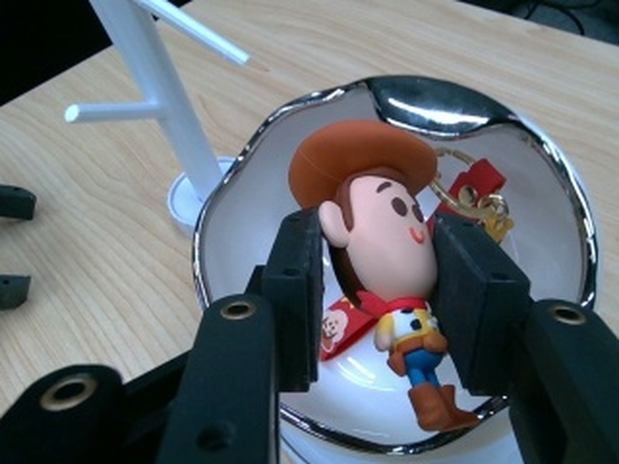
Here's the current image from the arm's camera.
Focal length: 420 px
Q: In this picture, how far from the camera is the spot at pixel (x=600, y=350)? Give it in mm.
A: 58 mm
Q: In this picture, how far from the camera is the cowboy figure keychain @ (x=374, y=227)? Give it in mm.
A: 96 mm
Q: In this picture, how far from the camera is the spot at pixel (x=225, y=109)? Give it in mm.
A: 342 mm
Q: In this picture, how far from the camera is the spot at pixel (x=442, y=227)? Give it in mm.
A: 96 mm
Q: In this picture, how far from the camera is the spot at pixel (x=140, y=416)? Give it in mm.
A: 66 mm
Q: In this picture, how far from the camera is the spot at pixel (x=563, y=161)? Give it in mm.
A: 118 mm
